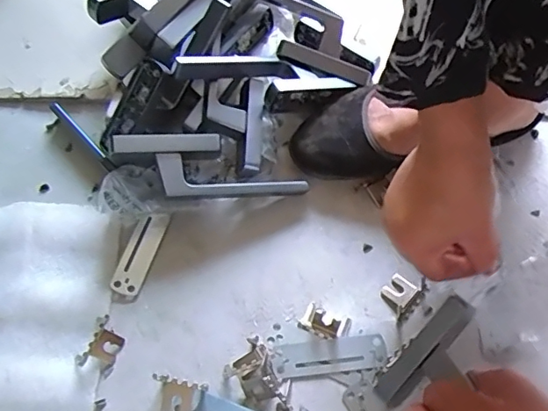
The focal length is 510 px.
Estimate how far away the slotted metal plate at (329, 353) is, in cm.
43.2
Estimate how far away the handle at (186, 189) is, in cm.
47.3
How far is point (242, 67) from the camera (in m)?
0.495
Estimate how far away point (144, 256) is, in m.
0.475
